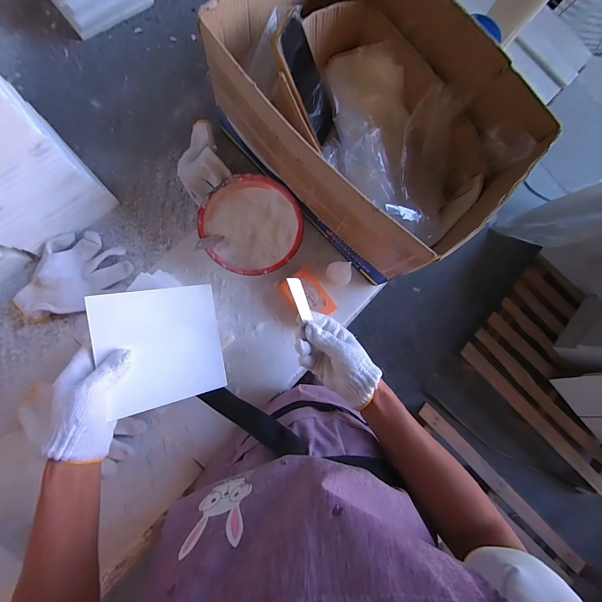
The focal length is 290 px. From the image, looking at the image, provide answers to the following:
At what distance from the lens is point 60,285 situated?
1.505ft

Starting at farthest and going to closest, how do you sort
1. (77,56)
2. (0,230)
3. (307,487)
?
1. (77,56)
2. (0,230)
3. (307,487)

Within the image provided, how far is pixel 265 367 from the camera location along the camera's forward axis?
504 millimetres

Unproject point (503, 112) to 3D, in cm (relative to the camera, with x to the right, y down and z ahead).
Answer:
(29.5, -27.5, 42.5)

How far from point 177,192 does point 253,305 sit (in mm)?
247

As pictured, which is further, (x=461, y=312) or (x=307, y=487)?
(x=461, y=312)

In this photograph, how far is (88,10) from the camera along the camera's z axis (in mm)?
507

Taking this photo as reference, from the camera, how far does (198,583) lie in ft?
0.633

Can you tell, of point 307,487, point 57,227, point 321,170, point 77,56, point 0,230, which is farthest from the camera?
point 77,56

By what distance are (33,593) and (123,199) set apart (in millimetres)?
516

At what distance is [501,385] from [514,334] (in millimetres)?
224

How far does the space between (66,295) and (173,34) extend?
0.523m

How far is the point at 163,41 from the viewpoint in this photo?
0.552 meters

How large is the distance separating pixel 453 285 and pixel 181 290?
4.057 ft

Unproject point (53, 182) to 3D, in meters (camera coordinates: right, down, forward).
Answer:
(-0.330, -0.158, 0.389)

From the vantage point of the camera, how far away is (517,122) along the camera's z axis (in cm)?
41.4

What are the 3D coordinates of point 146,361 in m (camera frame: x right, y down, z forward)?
(-0.203, 0.079, 0.383)

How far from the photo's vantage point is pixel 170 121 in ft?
1.776

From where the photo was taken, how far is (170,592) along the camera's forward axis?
0.629ft

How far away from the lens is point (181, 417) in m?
0.477

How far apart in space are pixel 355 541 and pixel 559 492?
1.715 m

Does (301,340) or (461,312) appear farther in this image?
(461,312)

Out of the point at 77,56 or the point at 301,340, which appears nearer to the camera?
the point at 301,340
